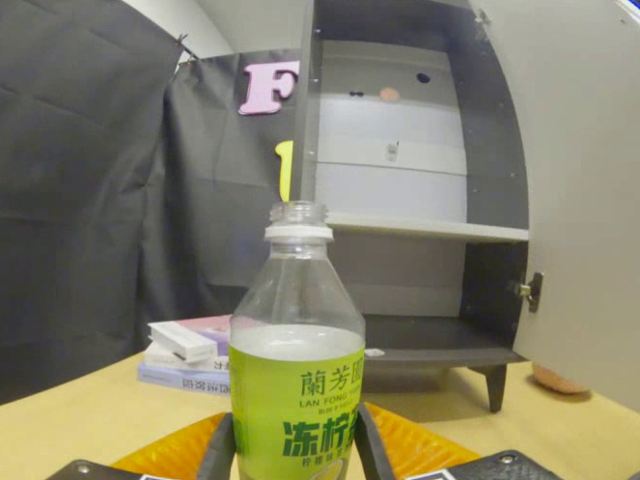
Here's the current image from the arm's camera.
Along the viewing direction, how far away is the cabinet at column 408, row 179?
Maybe 0.697 m.

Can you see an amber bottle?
No

